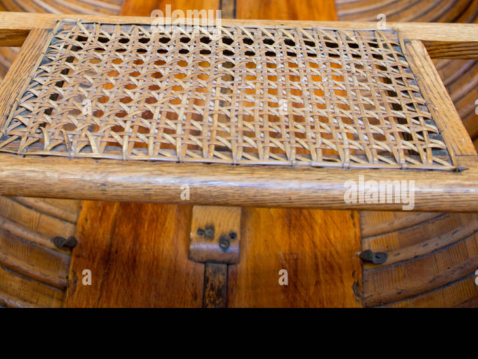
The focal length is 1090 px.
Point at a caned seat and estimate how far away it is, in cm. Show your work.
Position in the image: (224, 99)
Opposite edges: (10, 85), (452, 109)
Span in the image = sqrt((452 - 10)**2 + (109 - 85)**2) = 443 px
Physical span ~ 41.0 cm
Distance from the camera = focal length * physical span / span in the image = 1090 * 41.0 / 443 = 100.9 cm
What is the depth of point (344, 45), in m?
1.082
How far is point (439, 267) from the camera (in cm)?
103.5
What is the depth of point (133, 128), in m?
0.956
